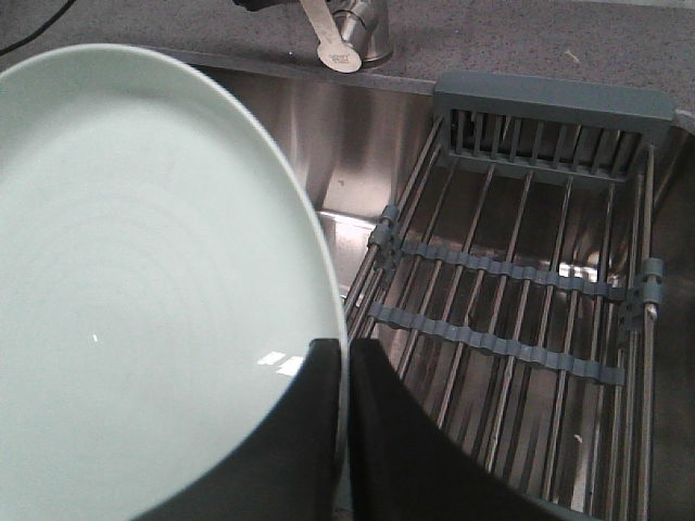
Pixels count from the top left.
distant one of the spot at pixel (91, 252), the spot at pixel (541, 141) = the spot at pixel (541, 141)
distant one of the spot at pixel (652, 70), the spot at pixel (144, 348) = the spot at pixel (652, 70)
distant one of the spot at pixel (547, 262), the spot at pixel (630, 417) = the spot at pixel (547, 262)
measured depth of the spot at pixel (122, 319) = 16.7 centimetres
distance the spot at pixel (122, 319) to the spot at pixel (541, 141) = 41.3 centimetres
